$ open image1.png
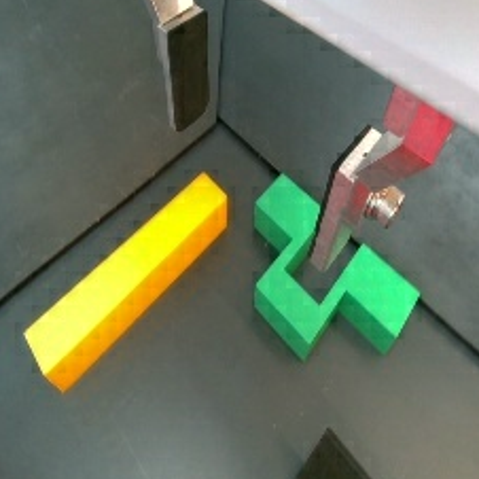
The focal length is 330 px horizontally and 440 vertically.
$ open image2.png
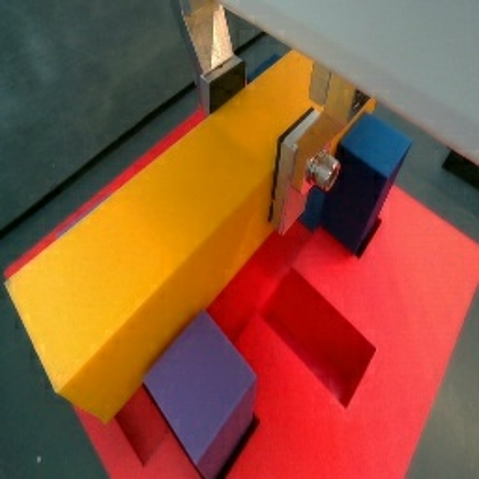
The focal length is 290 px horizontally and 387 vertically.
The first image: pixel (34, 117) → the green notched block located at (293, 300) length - 283 mm.
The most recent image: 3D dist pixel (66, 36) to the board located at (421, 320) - 358 mm.
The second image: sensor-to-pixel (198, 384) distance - 106 mm.
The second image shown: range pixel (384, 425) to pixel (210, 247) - 119 mm.
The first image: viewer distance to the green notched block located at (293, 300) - 294 mm.
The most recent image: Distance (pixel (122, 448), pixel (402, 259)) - 188 mm.
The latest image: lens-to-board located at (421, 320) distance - 174 mm.
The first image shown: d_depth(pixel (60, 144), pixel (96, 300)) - 52 mm.
